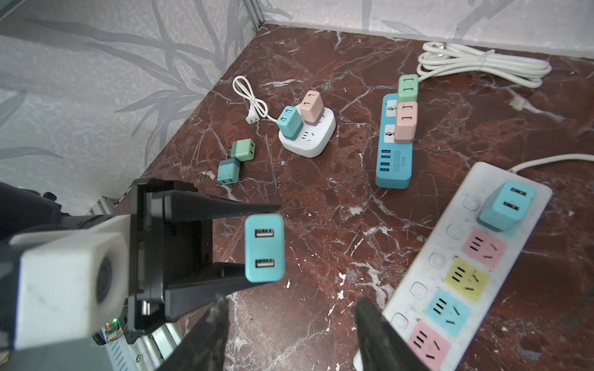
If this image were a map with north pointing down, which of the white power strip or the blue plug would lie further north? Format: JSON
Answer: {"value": "the white power strip"}
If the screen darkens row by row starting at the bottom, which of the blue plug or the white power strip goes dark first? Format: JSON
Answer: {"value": "the white power strip"}
